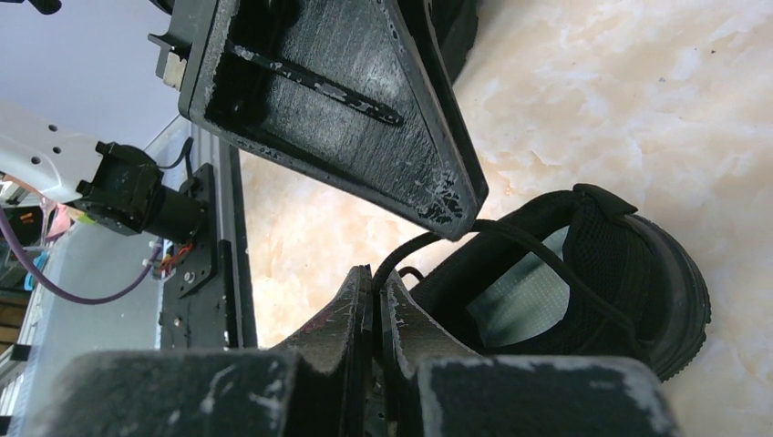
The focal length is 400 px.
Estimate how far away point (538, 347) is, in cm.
15.8
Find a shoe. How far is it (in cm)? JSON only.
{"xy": [583, 286], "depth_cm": 14.4}
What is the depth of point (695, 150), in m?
0.23
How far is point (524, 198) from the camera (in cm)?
28.6
